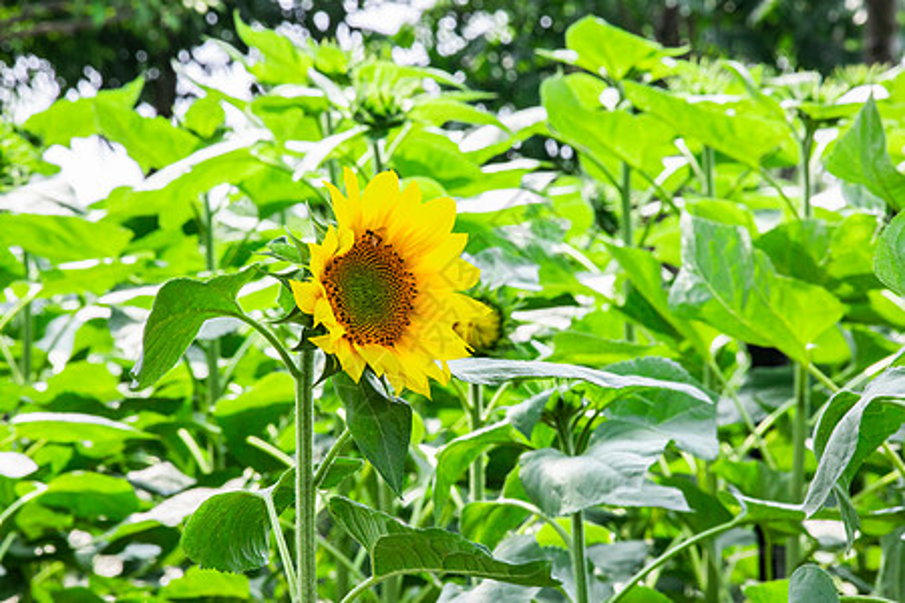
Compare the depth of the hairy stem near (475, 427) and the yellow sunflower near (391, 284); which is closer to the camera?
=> yellow sunflower
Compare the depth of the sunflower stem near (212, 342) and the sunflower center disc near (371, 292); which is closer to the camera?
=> sunflower center disc
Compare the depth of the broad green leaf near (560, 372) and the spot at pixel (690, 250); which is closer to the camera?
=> broad green leaf near (560, 372)
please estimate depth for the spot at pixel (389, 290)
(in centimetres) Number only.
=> 117.8
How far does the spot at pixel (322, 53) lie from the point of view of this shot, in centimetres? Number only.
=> 185.5
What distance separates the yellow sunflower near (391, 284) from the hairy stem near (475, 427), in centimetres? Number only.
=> 38.7
